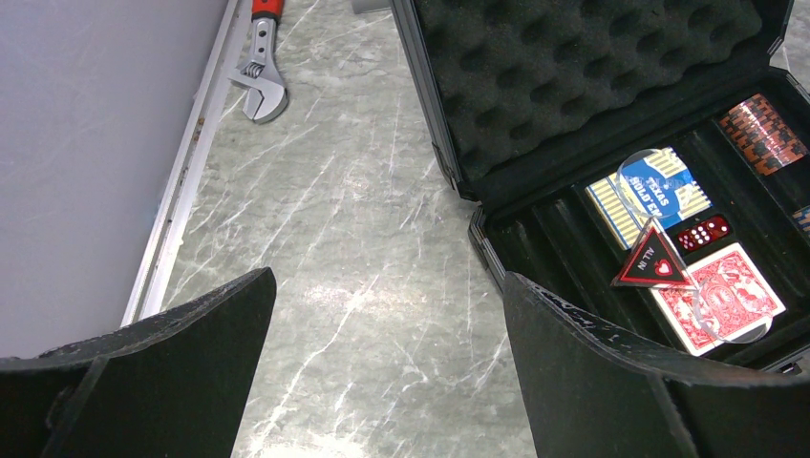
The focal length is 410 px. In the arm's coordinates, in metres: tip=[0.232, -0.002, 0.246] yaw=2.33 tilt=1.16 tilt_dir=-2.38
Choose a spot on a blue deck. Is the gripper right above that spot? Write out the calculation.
Blue deck: pixel (659, 191)
Spot straight below the gripper: (402, 320)
Offset right in the picture ≈ 0.229 m
Offset up in the picture ≈ 0.111 m
Picture right, in the arm's axes = (cos(yaw), sin(yaw)) = (cos(2.33), sin(2.33)) = (-0.688, 0.725)
Picture up, in the arm's axes = (-sin(yaw), cos(yaw)) = (-0.725, -0.688)
Move = offset right × picture right + offset up × picture up = 0.229 × (-0.688, 0.725) + 0.111 × (-0.725, -0.688) = (-0.238, 0.090) m
Goal = tip + move = (0.232, -0.002) + (-0.238, 0.090) = (-0.006, 0.088) m
Length of the move = √((-0.238)² + 0.090²) = 0.254 m
Lined up (within 0.02 m)? 0.254 ≥ 0.02, so no
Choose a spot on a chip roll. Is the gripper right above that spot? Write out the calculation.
Chip roll: pixel (764, 129)
Spot straight below the gripper: (402, 320)
Offset right in the picture ≈ 0.321 m
Offset up in the picture ≈ 0.164 m
Picture right, in the arm's axes = (cos(yaw), sin(yaw)) = (cos(2.33), sin(2.33)) = (-0.688, 0.725)
Picture up, in the arm's axes = (-sin(yaw), cos(yaw)) = (-0.725, -0.688)
Move = offset right × picture right + offset up × picture up = 0.321 × (-0.688, 0.725) + 0.164 × (-0.725, -0.688) = (-0.340, 0.120) m
Goal = tip + move = (0.232, -0.002) + (-0.340, 0.120) = (-0.108, 0.118) m
Length of the move = √((-0.340)² + 0.120²) = 0.361 m
Lined up (within 0.02 m)? 0.361 ≥ 0.02, so no
